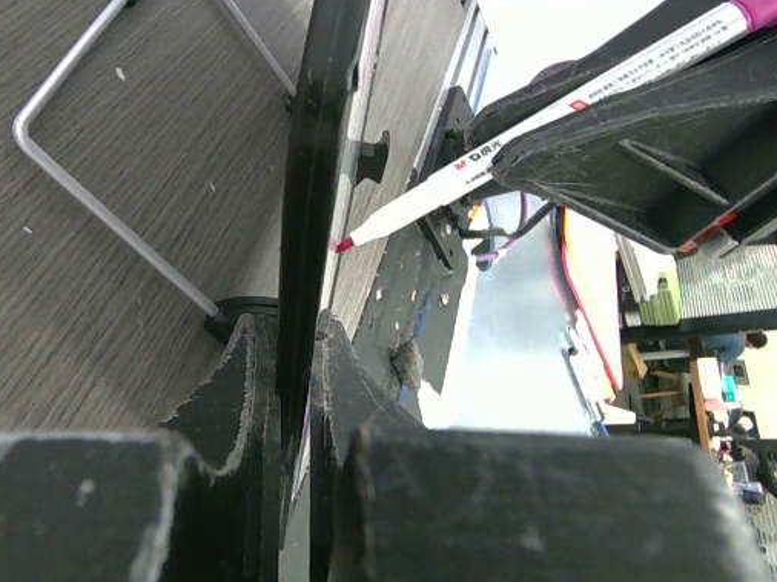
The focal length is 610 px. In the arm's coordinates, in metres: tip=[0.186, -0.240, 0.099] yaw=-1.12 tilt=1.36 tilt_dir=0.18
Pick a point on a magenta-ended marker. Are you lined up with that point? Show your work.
Magenta-ended marker: pixel (765, 3)
Spot straight below the gripper: (80, 368)
Offset right in the image ~ 0.069 m
Offset up in the image ~ 0.087 m
Image right, in the arm's axes = (cos(yaw), sin(yaw)) = (cos(-1.12), sin(-1.12)) = (0.436, -0.900)
Image up, in the arm's axes = (-sin(yaw), cos(yaw)) = (0.900, 0.436)
Move = offset right * image right + offset up * image up = 0.069 * (0.436, -0.900) + 0.087 * (0.900, 0.436) = (0.108, -0.024) m
Target = tip + move = (0.186, -0.240) + (0.108, -0.024) = (0.294, -0.264) m
Length of the move = sqrt(0.108**2 + (-0.024)**2) = 0.111 m
Lined up (within 0.02 m)? 0.111 >= 0.02, so no
